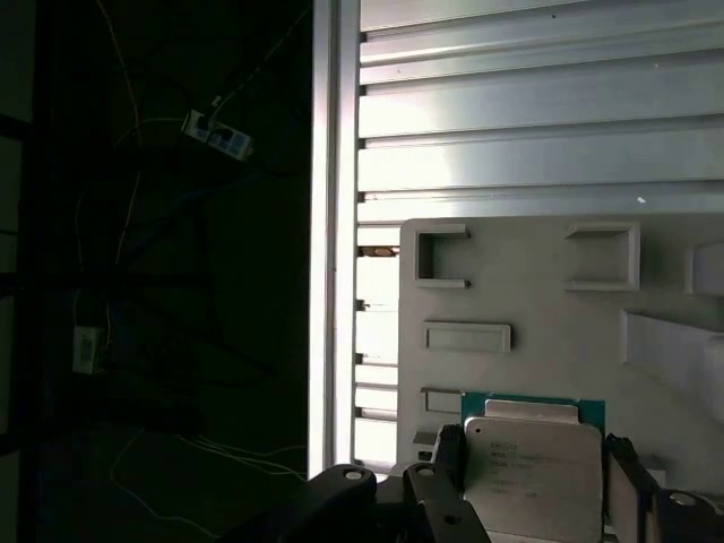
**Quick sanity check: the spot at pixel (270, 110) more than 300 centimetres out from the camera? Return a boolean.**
False

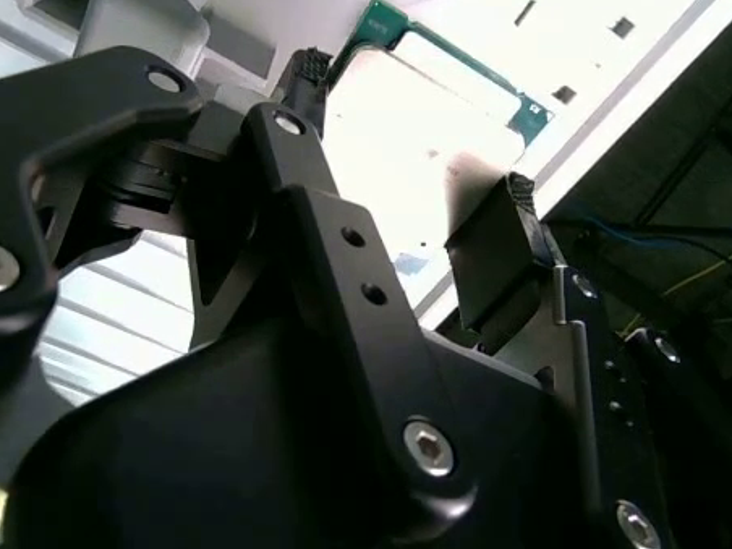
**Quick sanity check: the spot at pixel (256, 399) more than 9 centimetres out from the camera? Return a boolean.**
False

